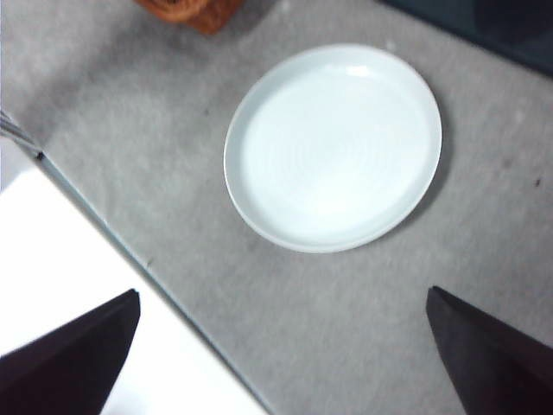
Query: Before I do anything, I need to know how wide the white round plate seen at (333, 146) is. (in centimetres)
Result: Close to 18.4 cm.
